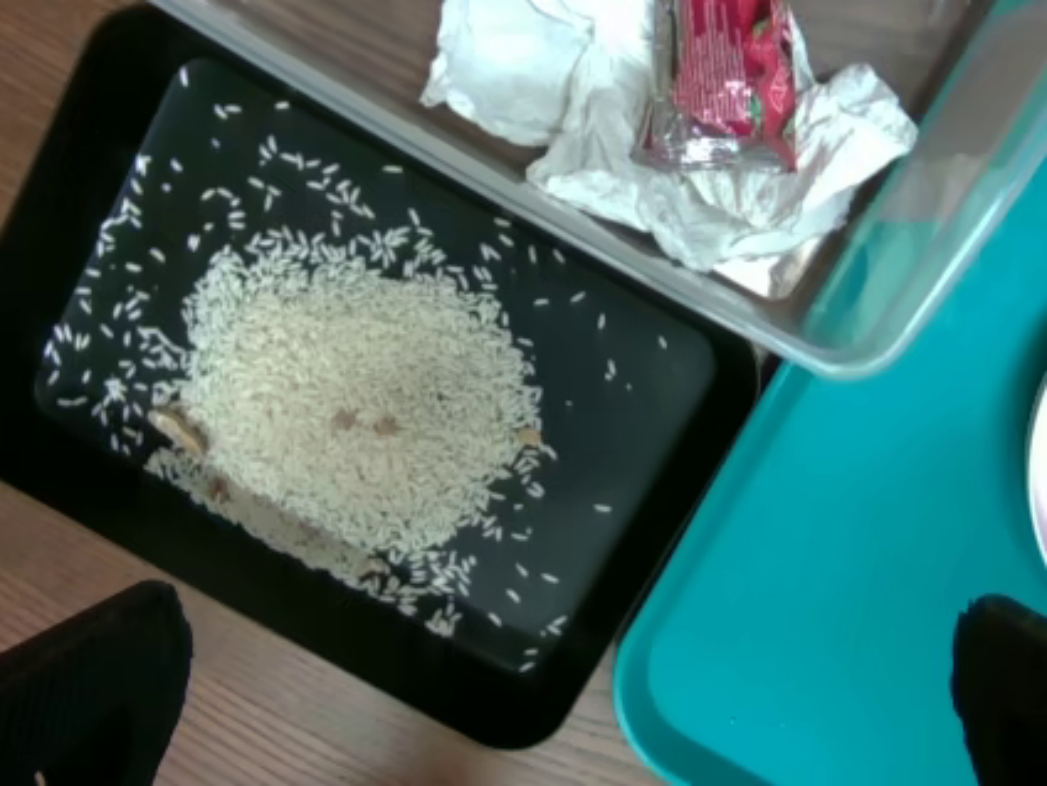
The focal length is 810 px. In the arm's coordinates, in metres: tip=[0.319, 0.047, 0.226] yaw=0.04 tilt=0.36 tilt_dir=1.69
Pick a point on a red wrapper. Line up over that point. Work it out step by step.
Red wrapper: pixel (717, 122)
Going straight down, the gripper lands at: (592, 374)
Gap right in the image: about 0.040 m
Gap up in the image: about 0.089 m
Image right, in the arm's axes = (cos(yaw), sin(yaw)) = (cos(0.04), sin(0.04)) = (0.999, 0.040)
Image up, in the arm's axes = (-sin(yaw), cos(yaw)) = (-0.040, 0.999)
Move = gap right * image right + gap up * image up = 0.040 * (0.999, 0.040) + 0.089 * (-0.040, 0.999) = (0.036, 0.091) m
Target = tip + move = (0.319, 0.047) + (0.036, 0.091) = (0.355, 0.138) m
Distance to move = sqrt(0.036^2 + 0.091^2) = 0.098 m
Lined up before moving (within 0.02 m)? 0.098 >= 0.02, so no
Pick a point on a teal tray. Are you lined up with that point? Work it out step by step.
Teal tray: pixel (860, 527)
Going straight down, the gripper lands at: (592, 374)
Gap right in the image: about 0.110 m
Gap up in the image: about -0.060 m
Image right, in the arm's axes = (cos(yaw), sin(yaw)) = (cos(0.04), sin(0.04)) = (0.999, 0.040)
Image up, in the arm's axes = (-sin(yaw), cos(yaw)) = (-0.040, 0.999)
Move = gap right * image right + gap up * image up = 0.110 * (0.999, 0.040) + (-0.060) * (-0.040, 0.999) = (0.112, -0.056) m
Target = tip + move = (0.319, 0.047) + (0.112, -0.056) = (0.431, -0.009) m
Distance to move = sqrt(0.112^2 + (-0.056)^2) = 0.125 m
Lined up (within 0.02 m)? 0.125 >= 0.02, so no
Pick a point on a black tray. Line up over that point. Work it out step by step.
Black tray: pixel (504, 703)
Going straight down, the gripper lands at: (592, 374)
Gap right in the image: about -0.034 m
Gap up in the image: about -0.137 m
Image right, in the arm's axes = (cos(yaw), sin(yaw)) = (cos(0.04), sin(0.04)) = (0.999, 0.040)
Image up, in the arm's axes = (-sin(yaw), cos(yaw)) = (-0.040, 0.999)
Move = gap right * image right + gap up * image up = -0.034 * (0.999, 0.040) + (-0.137) * (-0.040, 0.999) = (-0.028, -0.138) m
Target = tip + move = (0.319, 0.047) + (-0.028, -0.138) = (0.291, -0.091) m
Distance to move = sqrt((-0.028)^2 + (-0.138)^2) = 0.141 m
Lined up before moving (within 0.02 m)? 0.141 >= 0.02, so no
